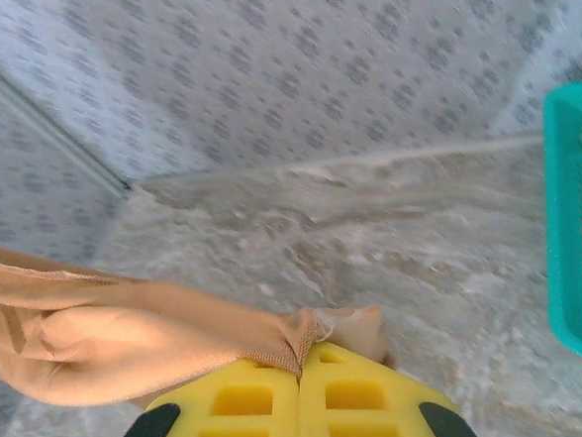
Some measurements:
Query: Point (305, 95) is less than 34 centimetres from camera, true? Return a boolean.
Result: False
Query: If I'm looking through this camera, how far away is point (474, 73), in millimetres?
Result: 545 millimetres
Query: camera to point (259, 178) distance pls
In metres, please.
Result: 0.779 metres
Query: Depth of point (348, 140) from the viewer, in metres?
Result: 0.708 metres
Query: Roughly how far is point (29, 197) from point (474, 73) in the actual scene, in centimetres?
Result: 85.6 centimetres
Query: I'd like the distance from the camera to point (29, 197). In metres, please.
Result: 0.793 metres
